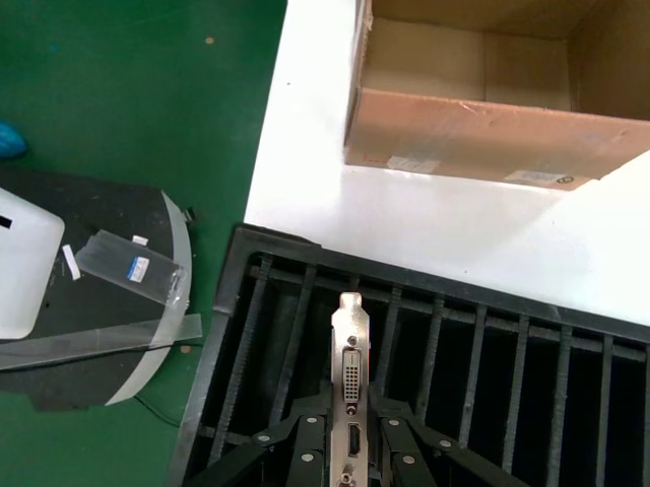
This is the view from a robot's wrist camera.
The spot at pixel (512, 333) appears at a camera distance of 0.36 meters.
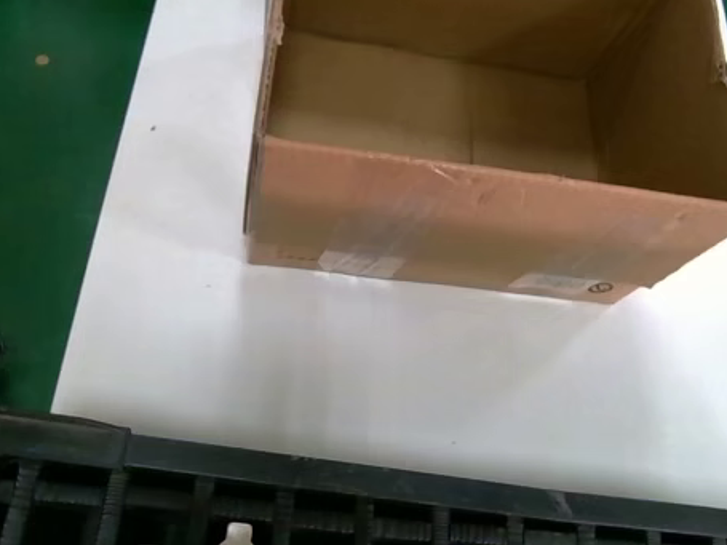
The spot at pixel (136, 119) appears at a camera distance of 0.51 meters.
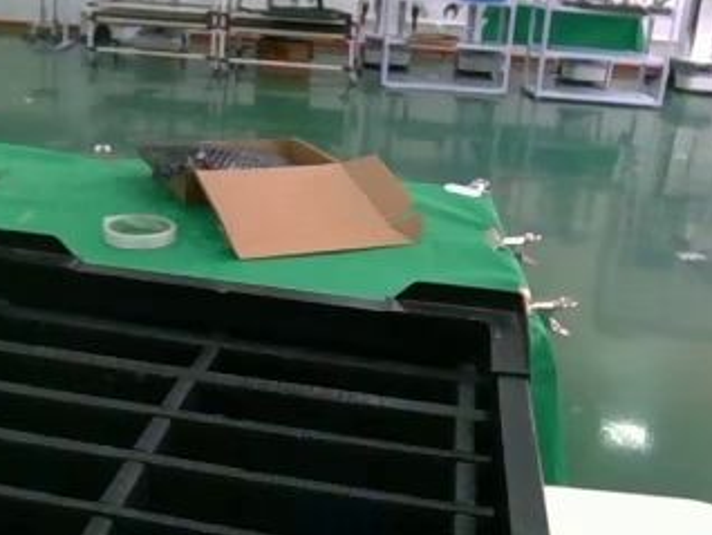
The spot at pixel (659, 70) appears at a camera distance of 6.31 meters.
